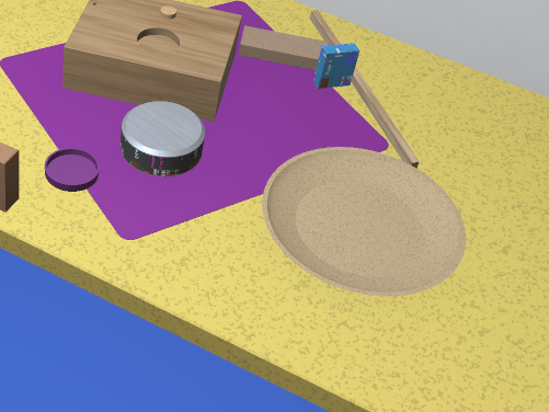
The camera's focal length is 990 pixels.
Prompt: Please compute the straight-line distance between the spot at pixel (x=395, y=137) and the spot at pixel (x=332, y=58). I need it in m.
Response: 0.12

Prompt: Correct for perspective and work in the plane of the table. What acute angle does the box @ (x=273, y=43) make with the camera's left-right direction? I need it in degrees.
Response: 6

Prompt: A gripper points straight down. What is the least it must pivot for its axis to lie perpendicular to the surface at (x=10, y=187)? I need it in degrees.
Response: 90

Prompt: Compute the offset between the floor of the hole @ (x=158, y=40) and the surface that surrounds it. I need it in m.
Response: 0.01

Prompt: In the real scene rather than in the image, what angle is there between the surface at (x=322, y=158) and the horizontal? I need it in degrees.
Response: 31

